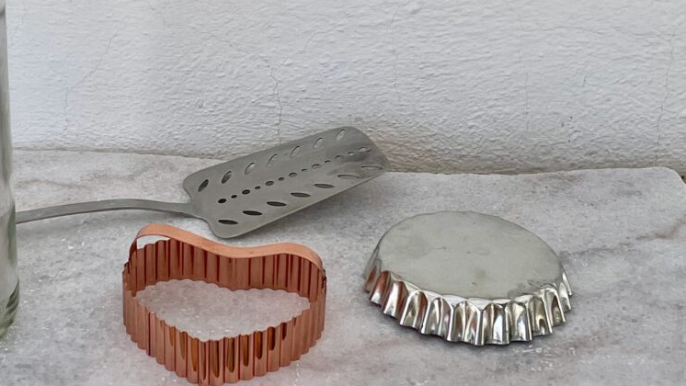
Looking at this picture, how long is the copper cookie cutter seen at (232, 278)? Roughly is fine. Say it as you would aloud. four inches
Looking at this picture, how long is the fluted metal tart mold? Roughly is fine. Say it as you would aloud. four inches
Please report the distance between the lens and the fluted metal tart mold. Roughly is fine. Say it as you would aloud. thirty-three inches
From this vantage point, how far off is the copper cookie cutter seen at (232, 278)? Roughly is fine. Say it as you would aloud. thirty-five inches
